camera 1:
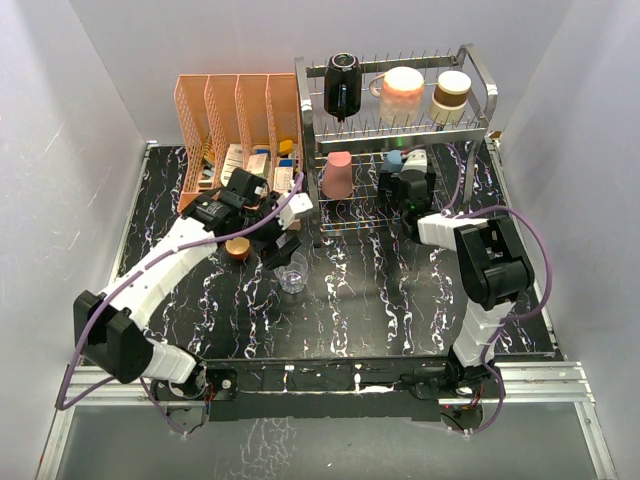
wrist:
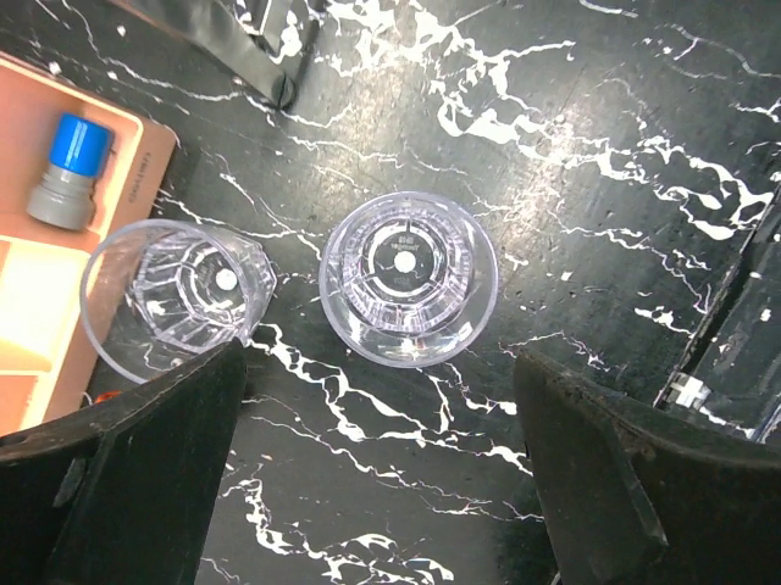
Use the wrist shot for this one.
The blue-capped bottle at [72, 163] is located 23.8 centimeters from the end effector's fingertips.
